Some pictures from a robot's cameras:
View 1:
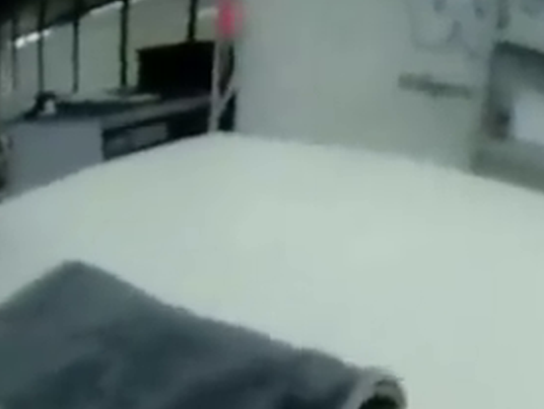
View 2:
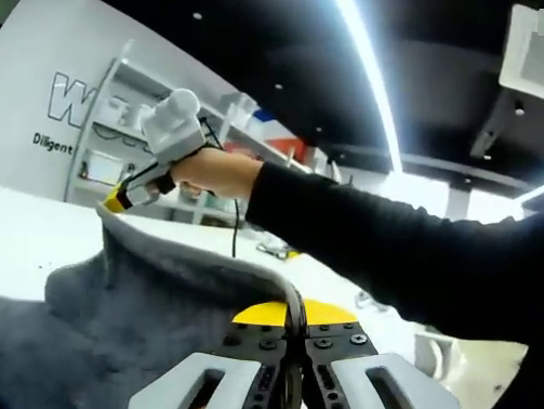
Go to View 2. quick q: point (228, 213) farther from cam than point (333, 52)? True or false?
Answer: true
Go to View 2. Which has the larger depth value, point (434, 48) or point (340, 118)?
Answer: point (340, 118)
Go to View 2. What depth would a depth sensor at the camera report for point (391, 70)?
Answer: ~2118 mm
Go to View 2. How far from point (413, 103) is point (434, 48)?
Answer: ~1173 mm
